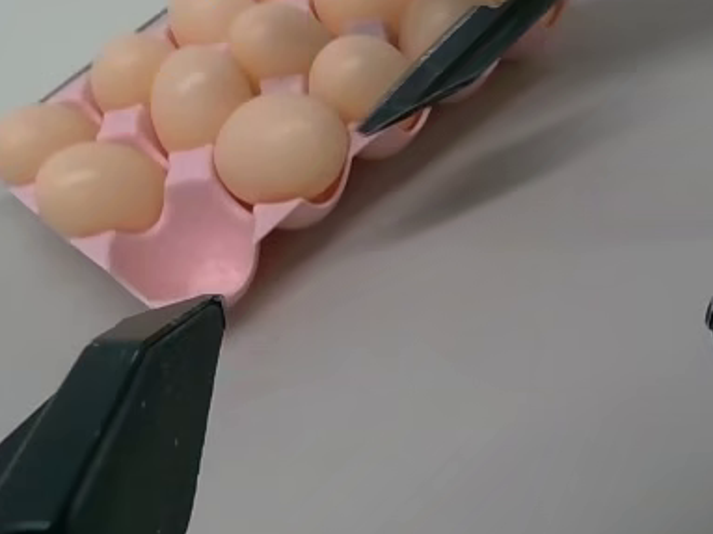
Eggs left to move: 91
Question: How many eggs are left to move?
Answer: There are 91 eggs left to move.

Question: Range to the eggs at 282,147? (in meters)
Answer: 0.262m.

Question: Distance of the surface at 188,490 from the lens? (in meters)
Answer: 0.088m.

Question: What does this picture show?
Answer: It shows a pink carton of light brown eggs on a plain pale surface, with dark gripper fingers reaching in from the edges.

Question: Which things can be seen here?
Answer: Light brown eggs, a pink egg carton, dark gripper fingers and a pale surface are in view.

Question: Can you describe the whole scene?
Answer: A pink tray holding light brown eggs sits at the upper left on a plain, pale grey surface. The slot at its near corner is empty. Two dark gripper fingers come into view, one at the lower left and one over the tray at the top.

Question: camera to the surface at 481,237 distance pls
(in meters)
Answer: 0.253m.

